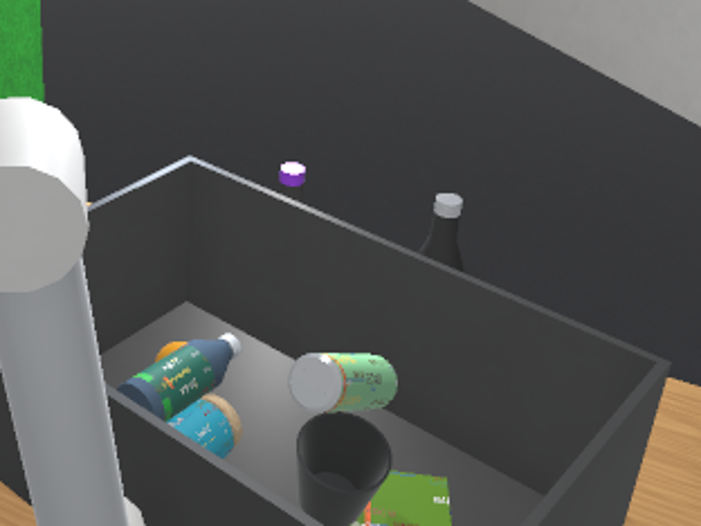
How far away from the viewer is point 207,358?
45.74 inches

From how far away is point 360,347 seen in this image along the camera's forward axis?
4.216ft

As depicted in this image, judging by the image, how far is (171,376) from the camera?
1.122 m

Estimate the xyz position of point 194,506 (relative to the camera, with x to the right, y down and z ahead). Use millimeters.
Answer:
(-135, 209, 919)

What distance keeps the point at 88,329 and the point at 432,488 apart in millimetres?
462

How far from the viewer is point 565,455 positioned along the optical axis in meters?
1.181

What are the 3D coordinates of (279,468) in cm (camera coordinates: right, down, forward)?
(-8.1, 22.6, 119.6)

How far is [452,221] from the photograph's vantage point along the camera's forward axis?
1.281m

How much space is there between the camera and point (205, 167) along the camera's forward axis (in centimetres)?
131.1

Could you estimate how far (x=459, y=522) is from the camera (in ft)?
3.834

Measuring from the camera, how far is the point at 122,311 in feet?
4.337

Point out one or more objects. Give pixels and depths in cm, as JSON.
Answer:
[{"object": "bottle", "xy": [183, 376], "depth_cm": 113.0}, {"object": "cup", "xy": [340, 464], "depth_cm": 104.6}, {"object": "can", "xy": [342, 383], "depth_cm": 96.7}]
